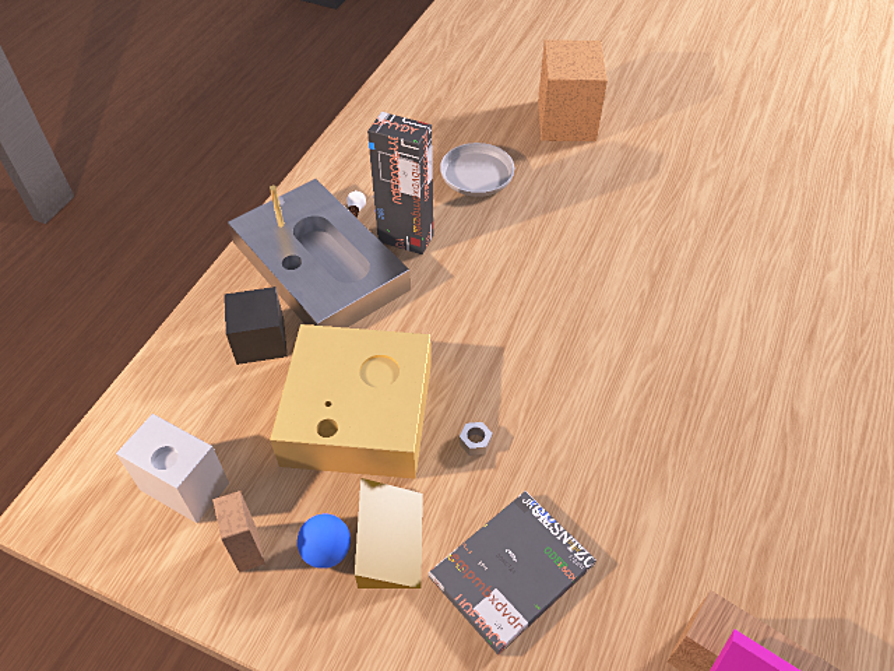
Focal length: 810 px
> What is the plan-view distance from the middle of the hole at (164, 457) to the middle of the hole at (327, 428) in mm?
131 millimeters
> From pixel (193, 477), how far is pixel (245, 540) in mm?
71 millimeters
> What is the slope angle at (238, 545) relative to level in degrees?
90 deg
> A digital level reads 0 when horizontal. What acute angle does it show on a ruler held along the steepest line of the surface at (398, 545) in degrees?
31 deg
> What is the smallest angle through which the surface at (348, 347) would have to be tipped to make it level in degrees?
0 deg
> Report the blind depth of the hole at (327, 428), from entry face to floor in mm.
17 millimeters
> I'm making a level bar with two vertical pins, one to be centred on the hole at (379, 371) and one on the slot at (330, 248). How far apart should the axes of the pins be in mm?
175 millimeters
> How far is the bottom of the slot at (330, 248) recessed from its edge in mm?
23 millimeters
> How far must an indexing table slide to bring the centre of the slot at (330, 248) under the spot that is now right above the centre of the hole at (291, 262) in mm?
43 millimeters
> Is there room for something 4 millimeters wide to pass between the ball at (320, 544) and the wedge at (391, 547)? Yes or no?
Yes
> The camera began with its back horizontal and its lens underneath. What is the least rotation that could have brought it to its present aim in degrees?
37 deg
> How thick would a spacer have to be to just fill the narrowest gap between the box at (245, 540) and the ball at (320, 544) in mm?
30 millimeters
